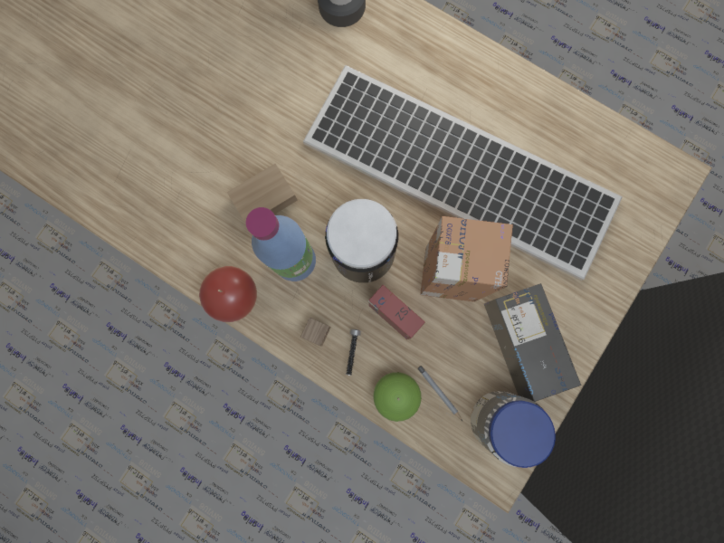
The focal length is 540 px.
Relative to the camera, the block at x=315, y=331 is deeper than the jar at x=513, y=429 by 11 centimeters.
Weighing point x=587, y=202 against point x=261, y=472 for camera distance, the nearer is point x=587, y=202.
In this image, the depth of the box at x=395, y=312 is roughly 66 centimeters.
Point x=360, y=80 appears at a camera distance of 78 centimeters.
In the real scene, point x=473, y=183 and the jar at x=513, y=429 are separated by 33 centimeters, point to point.
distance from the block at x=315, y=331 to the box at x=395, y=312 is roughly 12 centimeters
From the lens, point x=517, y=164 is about 75 centimeters away.
